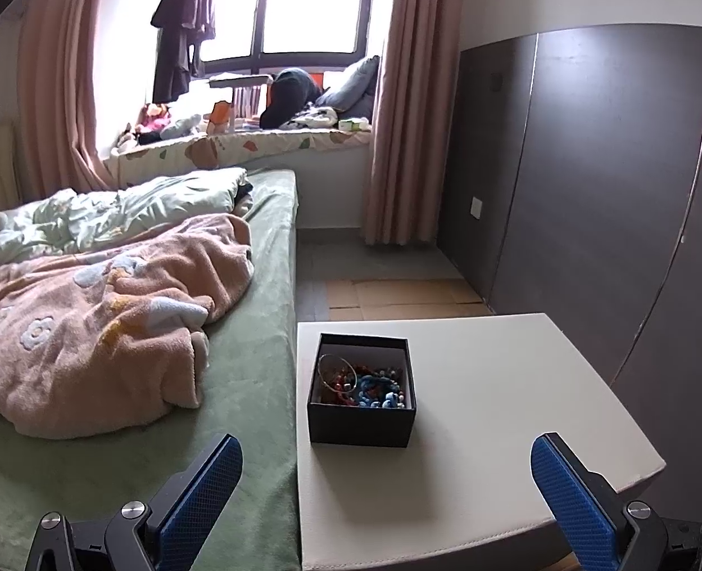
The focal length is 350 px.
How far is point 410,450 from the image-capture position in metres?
0.324

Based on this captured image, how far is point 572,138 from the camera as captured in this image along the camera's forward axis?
845 millimetres

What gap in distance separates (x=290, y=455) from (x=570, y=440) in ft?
1.069

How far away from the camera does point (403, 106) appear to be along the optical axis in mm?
1533

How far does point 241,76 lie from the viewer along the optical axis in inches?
62.65

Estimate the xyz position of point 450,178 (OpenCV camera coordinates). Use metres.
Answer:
(0.526, -0.599, 1.776)

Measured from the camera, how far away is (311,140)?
5.609ft

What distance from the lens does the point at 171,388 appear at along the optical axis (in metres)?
0.339

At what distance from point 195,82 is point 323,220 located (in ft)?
4.866

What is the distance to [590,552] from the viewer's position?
0.048m

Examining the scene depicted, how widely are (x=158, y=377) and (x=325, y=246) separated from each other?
65.22 inches

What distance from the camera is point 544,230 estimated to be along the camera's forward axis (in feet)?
3.384

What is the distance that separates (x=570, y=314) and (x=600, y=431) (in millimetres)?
680

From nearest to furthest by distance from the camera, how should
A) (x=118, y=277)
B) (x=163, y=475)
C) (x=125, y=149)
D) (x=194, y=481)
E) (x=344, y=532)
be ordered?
(x=194, y=481) → (x=344, y=532) → (x=163, y=475) → (x=118, y=277) → (x=125, y=149)

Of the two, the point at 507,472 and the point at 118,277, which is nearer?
the point at 507,472

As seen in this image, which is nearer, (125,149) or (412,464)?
(412,464)

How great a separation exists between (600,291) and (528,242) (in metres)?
0.395

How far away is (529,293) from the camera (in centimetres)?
112.4

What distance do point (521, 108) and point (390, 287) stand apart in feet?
3.172

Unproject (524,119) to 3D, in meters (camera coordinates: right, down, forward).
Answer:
(0.623, -0.649, 1.076)

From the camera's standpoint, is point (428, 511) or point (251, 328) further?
point (251, 328)

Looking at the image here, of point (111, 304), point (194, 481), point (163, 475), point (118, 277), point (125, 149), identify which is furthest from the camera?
point (125, 149)

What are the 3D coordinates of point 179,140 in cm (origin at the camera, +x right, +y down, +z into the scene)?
(-97.6, -84.6, 167.3)
